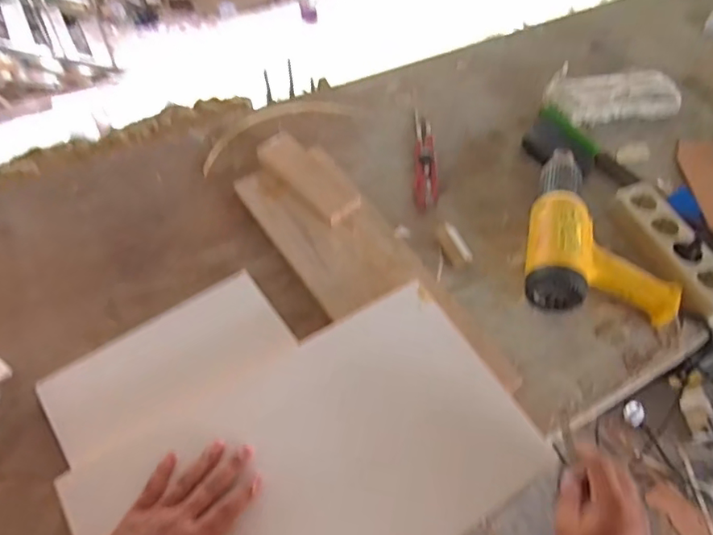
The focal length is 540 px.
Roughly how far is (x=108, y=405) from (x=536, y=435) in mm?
427

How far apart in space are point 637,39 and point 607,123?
0.863 ft

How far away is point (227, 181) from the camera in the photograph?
0.74 m

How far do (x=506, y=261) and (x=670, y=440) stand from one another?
1011 mm

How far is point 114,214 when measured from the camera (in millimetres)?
700

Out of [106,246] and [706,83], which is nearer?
[106,246]

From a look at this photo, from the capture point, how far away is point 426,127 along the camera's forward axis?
31.69 inches

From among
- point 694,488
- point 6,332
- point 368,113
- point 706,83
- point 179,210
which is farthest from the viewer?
point 694,488

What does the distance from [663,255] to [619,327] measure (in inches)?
4.30

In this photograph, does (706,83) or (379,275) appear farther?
(706,83)

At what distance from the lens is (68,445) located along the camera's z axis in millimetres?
533

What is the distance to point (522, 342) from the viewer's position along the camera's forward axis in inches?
24.88

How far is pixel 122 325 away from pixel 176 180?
209mm

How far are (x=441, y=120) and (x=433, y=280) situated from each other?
281mm

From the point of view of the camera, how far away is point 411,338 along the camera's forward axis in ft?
1.96

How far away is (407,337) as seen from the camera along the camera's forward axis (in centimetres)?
60.0

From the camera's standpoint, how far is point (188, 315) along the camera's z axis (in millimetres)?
592

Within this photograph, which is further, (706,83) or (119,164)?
(706,83)

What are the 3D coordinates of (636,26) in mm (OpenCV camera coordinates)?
(523, -450, 984)

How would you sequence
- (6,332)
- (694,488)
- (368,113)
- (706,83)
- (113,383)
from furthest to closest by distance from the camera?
(694,488), (706,83), (368,113), (6,332), (113,383)

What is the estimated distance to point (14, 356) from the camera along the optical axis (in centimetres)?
61.7

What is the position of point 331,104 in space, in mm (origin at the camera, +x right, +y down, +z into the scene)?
(-37, -248, 828)

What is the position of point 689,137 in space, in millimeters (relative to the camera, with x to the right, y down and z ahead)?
(542, -212, 854)
